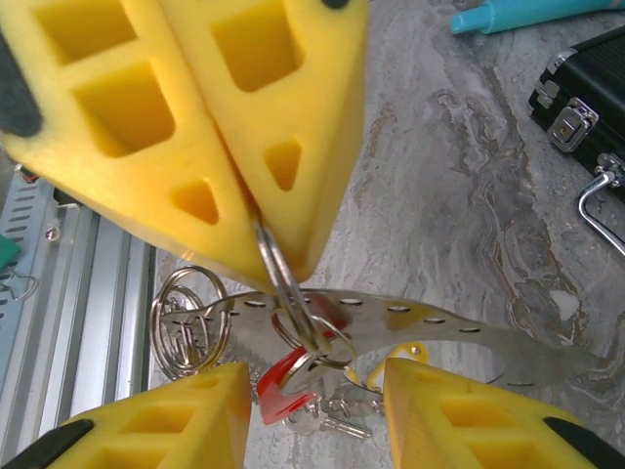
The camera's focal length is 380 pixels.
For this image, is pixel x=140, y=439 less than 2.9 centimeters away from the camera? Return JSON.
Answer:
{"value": false}
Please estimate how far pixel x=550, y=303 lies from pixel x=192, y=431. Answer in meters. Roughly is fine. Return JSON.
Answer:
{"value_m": 0.28}
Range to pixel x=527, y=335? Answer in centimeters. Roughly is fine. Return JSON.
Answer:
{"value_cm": 24}
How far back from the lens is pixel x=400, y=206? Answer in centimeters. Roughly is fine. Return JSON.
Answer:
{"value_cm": 31}
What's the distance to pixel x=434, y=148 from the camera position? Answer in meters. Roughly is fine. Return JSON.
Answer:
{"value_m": 0.34}
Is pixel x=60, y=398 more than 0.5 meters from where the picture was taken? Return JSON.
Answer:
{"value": false}
